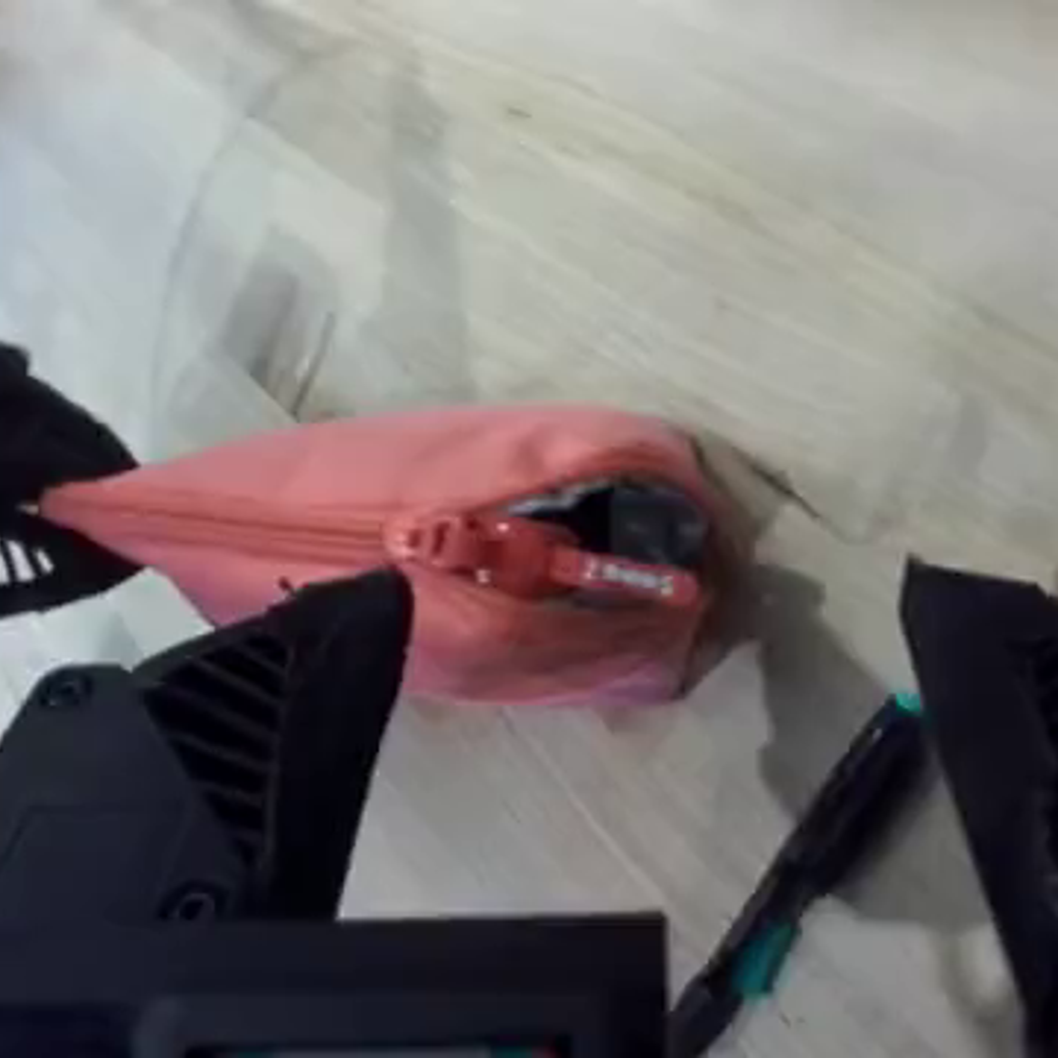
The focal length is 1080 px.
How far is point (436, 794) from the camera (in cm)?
36.1
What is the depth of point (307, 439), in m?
0.304
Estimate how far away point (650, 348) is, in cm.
32.7
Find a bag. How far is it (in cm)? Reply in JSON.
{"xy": [542, 509], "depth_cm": 25.2}
